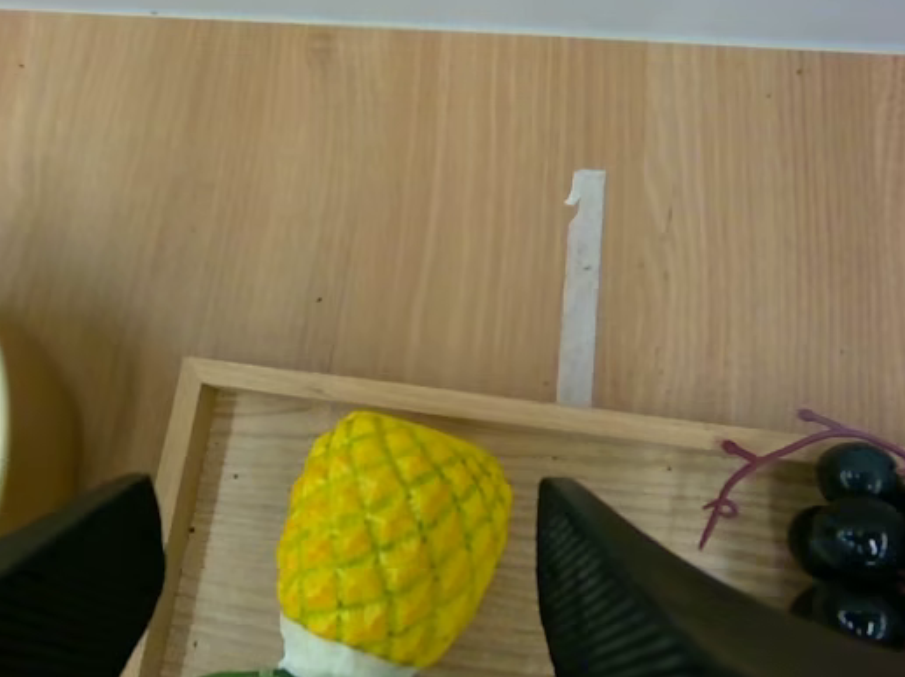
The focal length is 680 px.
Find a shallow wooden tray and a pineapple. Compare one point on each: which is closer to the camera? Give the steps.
Shallow wooden tray: at (242, 429), depth ≈ 23.2 cm
Pineapple: at (391, 548), depth ≈ 16.2 cm
Depths: 16.2 < 23.2
Answer: pineapple
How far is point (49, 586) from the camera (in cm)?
8.4
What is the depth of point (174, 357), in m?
0.251
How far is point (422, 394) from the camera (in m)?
0.216
